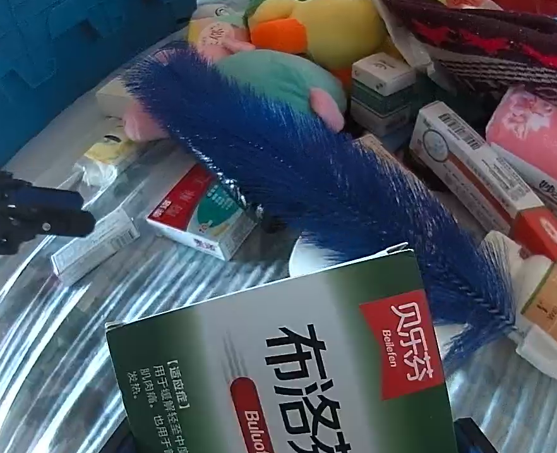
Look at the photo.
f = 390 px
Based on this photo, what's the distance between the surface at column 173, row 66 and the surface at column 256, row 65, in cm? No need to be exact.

Looks like 6 cm.

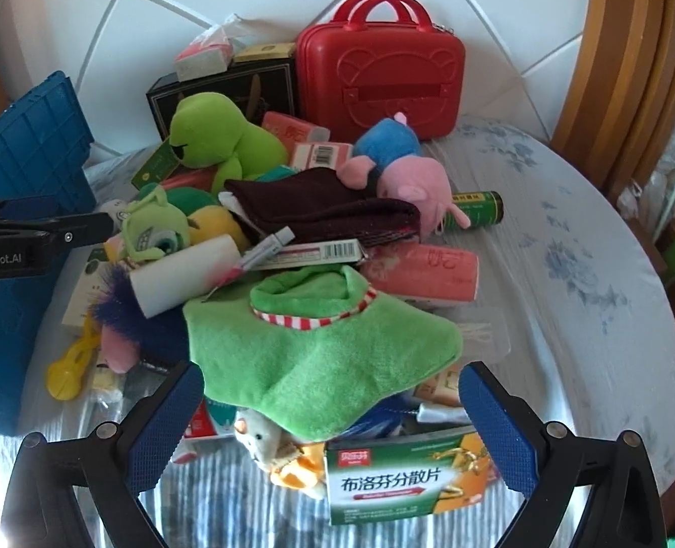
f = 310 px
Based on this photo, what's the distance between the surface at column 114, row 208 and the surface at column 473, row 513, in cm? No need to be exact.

Looks like 63 cm.

